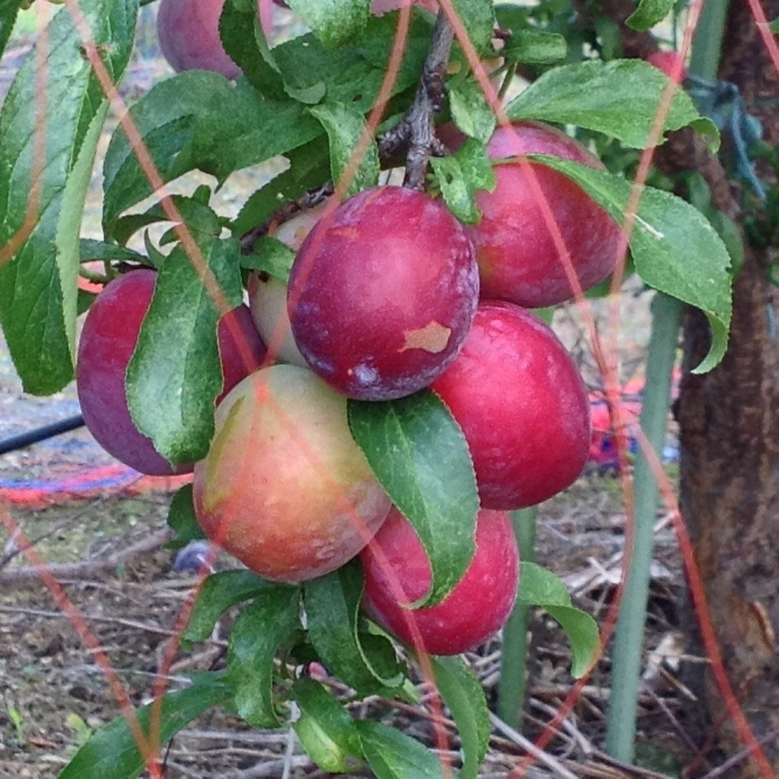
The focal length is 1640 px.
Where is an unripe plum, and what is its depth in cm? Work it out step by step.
Location: (287, 478)
Edge pixels: (262, 369), (309, 577)
Apparent span = √((309 − 262)² + (577 − 369)²) = 213 px
Real span ≈ 5.7 cm
Depth = focal length × real span / apparent span = 1640 × 5.7 / 213 = 43.9 cm
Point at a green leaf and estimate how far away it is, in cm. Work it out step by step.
Location: (182, 354)
Edge pixels: (163, 455), (204, 245)
Apparent span = √((204 − 163)² + (455 − 245)²) = 214 px
Real span ≈ 5.5 cm
Depth = focal length × real span / apparent span = 1640 × 5.5 / 214 = 42.1 cm
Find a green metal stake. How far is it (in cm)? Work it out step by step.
Location: (645, 533)
Edge pixels: (618, 759), (665, 296)
Apparent span = √((665 − 618)² + (759 − 296)²) = 465 px
Real span ≈ 21.2 cm
Depth = focal length × real span / apparent span = 1640 × 21.2 / 465 = 74.8 cm
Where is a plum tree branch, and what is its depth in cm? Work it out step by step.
Location: (422, 110)
Edge pixels: (404, 184), (444, 14)
Apparent span = √((444 − 404)² + (184 − 14)²) = 175 px
Real span ≈ 4.7 cm
Depth = focal length × real span / apparent span = 1640 × 4.7 / 175 = 44.0 cm
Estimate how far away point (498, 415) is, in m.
0.42
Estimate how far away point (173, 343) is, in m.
0.42
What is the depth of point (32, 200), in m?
0.39
